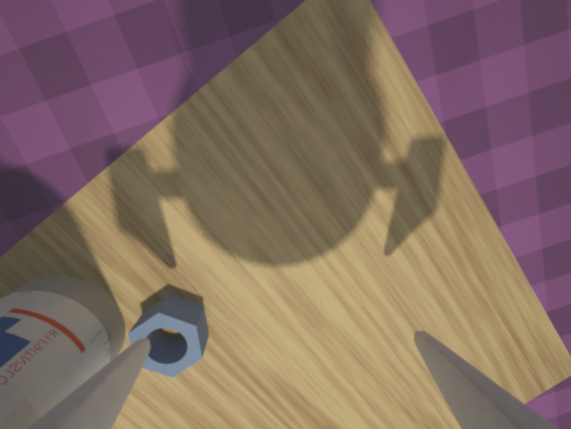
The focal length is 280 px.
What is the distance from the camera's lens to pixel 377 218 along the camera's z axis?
144mm

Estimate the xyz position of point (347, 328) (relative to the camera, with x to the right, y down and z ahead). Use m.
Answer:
(0.036, 0.065, 0.159)

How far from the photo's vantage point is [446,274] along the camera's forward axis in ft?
0.507

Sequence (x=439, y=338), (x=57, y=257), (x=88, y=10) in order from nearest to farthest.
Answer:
(x=88, y=10) → (x=57, y=257) → (x=439, y=338)

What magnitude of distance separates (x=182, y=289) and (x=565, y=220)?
0.688 feet

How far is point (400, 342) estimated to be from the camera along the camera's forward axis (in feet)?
0.537

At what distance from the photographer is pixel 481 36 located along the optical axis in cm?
12.6

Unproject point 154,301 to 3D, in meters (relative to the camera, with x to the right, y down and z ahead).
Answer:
(-0.069, 0.046, 0.147)

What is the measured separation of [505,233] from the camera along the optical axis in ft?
0.497

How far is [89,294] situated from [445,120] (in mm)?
192

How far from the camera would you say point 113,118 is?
0.408 feet

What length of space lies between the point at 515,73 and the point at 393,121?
0.061m

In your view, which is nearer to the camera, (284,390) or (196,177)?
(196,177)

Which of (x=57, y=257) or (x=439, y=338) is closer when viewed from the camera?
(x=57, y=257)

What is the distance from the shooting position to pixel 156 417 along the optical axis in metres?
0.165

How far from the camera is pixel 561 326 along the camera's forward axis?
0.169 metres

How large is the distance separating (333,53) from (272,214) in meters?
0.078
